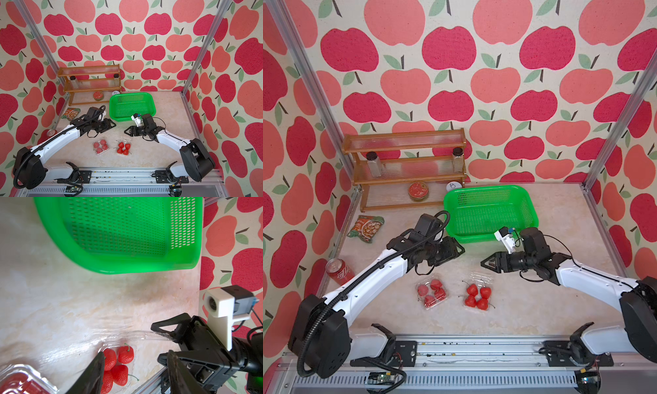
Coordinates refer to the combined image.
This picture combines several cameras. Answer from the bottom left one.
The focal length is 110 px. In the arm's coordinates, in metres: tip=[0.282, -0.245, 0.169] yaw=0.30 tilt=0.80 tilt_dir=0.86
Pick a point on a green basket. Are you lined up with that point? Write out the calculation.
Green basket: at (132, 269)
Going straight down, the gripper lands at: (81, 316)
Gap right in the picture: about 0.045 m
Gap up in the picture: about 0.078 m
Picture right, in the arm's axes = (cos(yaw), sin(yaw)) = (cos(0.30), sin(0.30)) = (0.955, 0.296)
Picture up, in the arm's axes = (-sin(yaw), cos(yaw)) = (-0.296, 0.955)
Move = gap right * picture right + gap up * picture up = 0.045 * (0.955, 0.296) + 0.078 * (-0.296, 0.955) = (0.020, 0.088) m
Goal = tip + move = (0.282, -0.245) + (0.020, 0.088) = (0.302, -0.157) m
Length of the move = sqrt(0.020^2 + 0.088^2) = 0.090 m
Lined up (within 0.02 m)? 0.090 >= 0.02, so no
